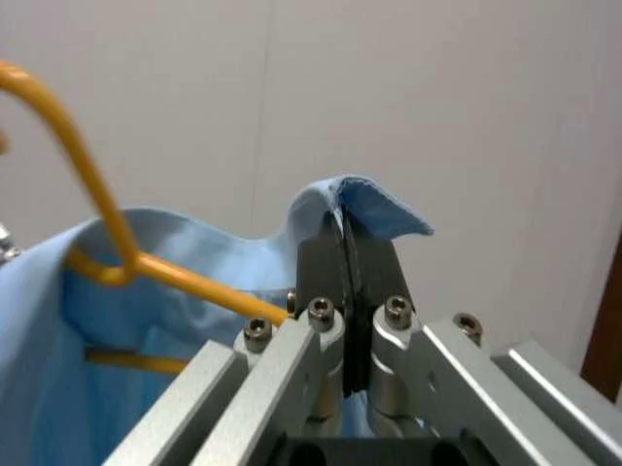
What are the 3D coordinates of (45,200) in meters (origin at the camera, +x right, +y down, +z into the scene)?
(-0.732, -0.073, 0.868)

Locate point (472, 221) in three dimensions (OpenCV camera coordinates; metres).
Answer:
(0.323, -0.020, 0.609)

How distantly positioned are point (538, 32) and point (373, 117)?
306 millimetres

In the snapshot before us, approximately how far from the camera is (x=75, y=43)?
2.693ft

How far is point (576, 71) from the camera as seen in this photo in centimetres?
54.5

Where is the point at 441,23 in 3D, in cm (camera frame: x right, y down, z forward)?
(25.6, -30.2, 59.2)

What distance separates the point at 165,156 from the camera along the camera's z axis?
782mm

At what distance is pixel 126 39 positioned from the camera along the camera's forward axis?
2.551ft

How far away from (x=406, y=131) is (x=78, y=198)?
84.6cm

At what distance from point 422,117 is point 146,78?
0.656m

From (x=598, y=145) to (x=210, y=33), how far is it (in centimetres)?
78.9

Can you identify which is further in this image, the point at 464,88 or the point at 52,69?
the point at 52,69

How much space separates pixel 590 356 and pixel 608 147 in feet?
0.926

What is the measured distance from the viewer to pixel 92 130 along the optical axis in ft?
2.746

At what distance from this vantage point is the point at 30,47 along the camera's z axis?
0.865 metres

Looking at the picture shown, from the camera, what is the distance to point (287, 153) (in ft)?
2.289

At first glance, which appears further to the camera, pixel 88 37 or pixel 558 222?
pixel 88 37

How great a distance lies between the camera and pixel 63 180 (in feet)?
2.776

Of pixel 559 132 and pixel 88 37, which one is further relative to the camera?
pixel 88 37

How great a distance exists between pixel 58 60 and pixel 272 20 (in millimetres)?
621

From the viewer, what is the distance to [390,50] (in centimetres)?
62.2
